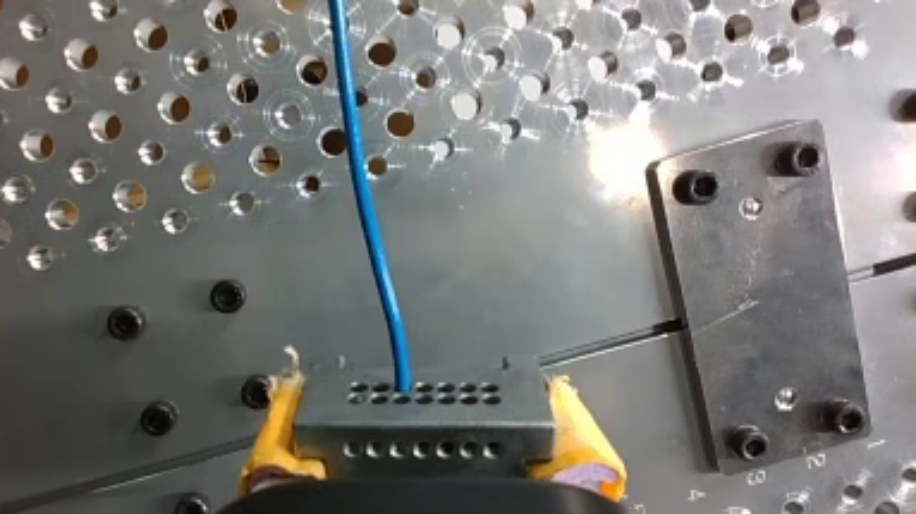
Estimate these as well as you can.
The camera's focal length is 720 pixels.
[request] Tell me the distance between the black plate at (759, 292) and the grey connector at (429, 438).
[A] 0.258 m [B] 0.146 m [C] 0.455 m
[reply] B
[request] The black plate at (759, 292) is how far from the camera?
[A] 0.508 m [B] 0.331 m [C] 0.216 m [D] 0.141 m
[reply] C
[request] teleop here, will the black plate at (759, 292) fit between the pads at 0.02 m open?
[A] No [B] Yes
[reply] A
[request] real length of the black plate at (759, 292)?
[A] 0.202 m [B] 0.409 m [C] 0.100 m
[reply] C
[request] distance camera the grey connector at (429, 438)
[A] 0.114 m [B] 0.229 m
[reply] A
